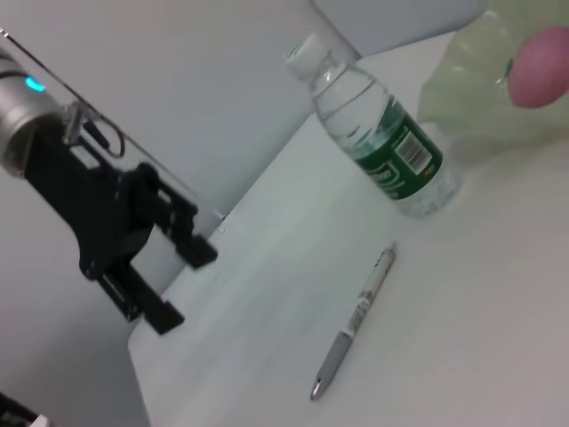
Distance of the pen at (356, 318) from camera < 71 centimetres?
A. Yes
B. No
A

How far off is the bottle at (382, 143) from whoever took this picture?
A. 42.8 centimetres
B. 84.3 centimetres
A

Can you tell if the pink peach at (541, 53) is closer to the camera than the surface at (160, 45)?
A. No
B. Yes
B

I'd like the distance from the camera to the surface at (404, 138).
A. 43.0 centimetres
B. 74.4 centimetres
A

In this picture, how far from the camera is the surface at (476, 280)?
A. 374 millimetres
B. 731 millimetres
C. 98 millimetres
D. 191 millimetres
A

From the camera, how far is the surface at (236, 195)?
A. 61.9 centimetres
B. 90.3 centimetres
B

